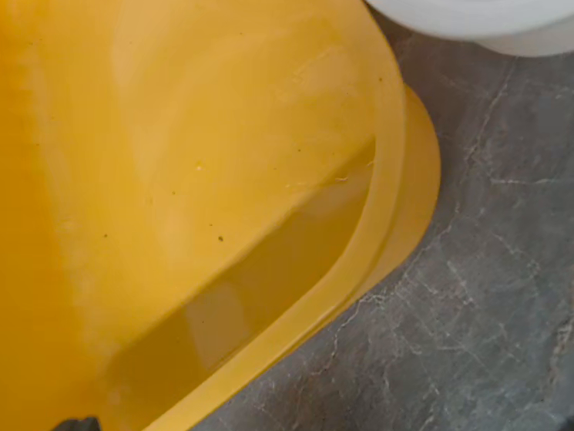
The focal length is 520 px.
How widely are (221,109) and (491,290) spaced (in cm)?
15.1

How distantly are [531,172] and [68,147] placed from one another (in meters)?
0.279

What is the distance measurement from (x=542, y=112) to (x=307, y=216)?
10.3 centimetres

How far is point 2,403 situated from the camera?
0.861 ft

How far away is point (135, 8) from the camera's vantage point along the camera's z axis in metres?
0.306

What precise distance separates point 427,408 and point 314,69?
0.446ft

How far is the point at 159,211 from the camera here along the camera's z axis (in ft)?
0.935

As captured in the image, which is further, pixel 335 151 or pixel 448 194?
pixel 335 151

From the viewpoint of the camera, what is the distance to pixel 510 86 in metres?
0.177

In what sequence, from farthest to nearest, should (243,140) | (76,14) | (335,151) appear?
(76,14) > (243,140) > (335,151)

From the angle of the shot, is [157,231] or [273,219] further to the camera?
[157,231]

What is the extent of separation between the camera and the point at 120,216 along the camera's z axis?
305mm

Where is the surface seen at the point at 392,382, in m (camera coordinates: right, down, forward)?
(0.041, 0.058, 0.202)

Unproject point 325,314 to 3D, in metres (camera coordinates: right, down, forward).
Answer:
(0.011, 0.023, 0.140)

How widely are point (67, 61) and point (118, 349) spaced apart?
0.179 metres

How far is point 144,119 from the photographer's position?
0.296 m

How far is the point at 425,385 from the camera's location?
0.636ft

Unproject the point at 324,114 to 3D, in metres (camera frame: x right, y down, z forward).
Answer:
(0.017, -0.042, 0.222)

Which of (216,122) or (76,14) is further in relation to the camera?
(76,14)

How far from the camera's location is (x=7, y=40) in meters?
0.370

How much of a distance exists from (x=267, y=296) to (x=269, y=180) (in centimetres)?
4.9

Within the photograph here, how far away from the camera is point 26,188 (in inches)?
12.90

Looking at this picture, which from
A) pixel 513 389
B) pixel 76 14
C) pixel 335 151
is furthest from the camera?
pixel 76 14
